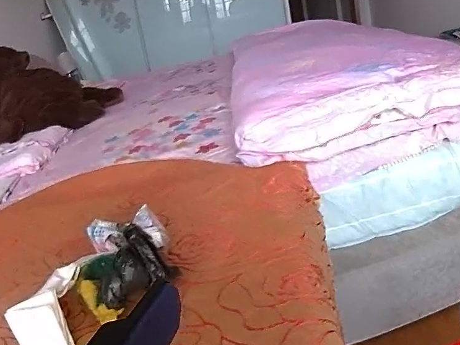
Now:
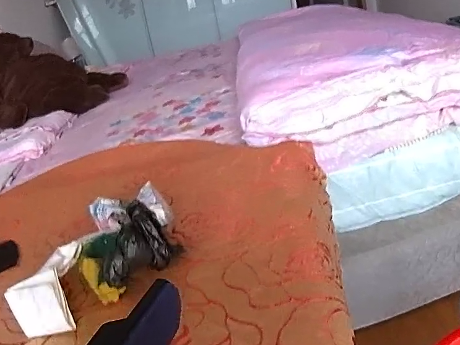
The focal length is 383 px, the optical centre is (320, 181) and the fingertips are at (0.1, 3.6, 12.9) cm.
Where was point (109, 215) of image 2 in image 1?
[106, 237]
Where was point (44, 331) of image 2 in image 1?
out of view
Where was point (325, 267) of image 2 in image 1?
[318, 289]
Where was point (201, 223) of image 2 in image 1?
[196, 244]
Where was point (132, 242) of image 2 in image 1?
[129, 265]
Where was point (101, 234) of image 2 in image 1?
[98, 256]
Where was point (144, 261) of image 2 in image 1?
[141, 283]
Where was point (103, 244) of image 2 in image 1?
[101, 266]
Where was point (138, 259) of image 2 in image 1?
[136, 282]
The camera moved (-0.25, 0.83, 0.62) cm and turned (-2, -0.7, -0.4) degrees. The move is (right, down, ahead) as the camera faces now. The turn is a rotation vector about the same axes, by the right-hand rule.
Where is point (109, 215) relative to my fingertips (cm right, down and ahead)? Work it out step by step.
In image 1: (106, 237)
Lens distortion: too large to triangulate
Depth ~ 29.1 cm
Right of the camera ~ -18.1 cm
Down from the camera ~ 2.9 cm
From the fingertips = (right, down, depth) - fingertips = (-18.1, 2.9, 29.1) - (0.1, 3.6, 12.9) = (-18.2, -0.7, 16.2) cm
If I closed now, would that point be between the fingertips? no
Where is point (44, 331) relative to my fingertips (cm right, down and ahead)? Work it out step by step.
In image 1: out of view, so can't triangulate
Depth ~ 22.3 cm
Right of the camera ~ -21.5 cm
Down from the camera ~ 11.7 cm
From the fingertips = (right, down, depth) - fingertips = (-21.5, 11.7, 22.3) - (0.1, 3.6, 12.9) = (-21.6, 8.1, 9.4) cm
If I closed now, would that point be between the fingertips? no
